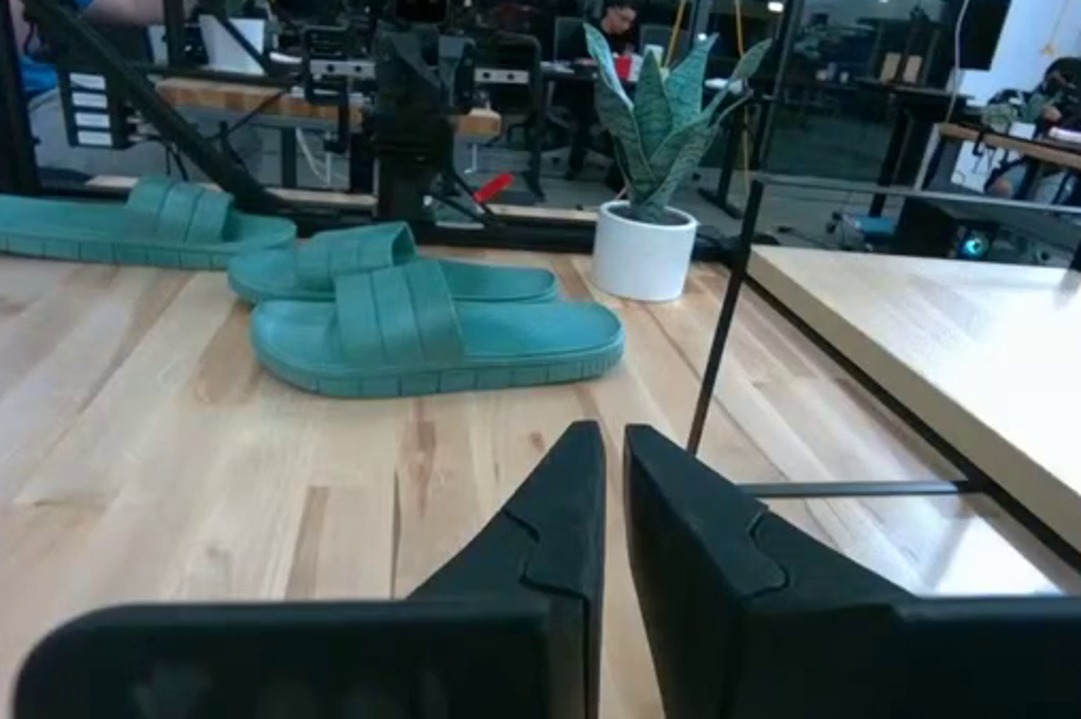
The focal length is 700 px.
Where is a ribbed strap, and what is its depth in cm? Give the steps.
Location: (179, 209)
Edges: (170, 242), (185, 184)
Span in the image = √((185 − 170)² + (242 − 184)²) = 60 px
True span ≈ 5.4 cm
Depth = focal length × true span / span in the image = 700 × 5.4 / 60 = 63.0 cm
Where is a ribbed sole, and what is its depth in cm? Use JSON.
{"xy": [464, 379], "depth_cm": 46.1}
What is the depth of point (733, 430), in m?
0.468
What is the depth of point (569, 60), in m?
4.414
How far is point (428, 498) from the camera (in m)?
0.362
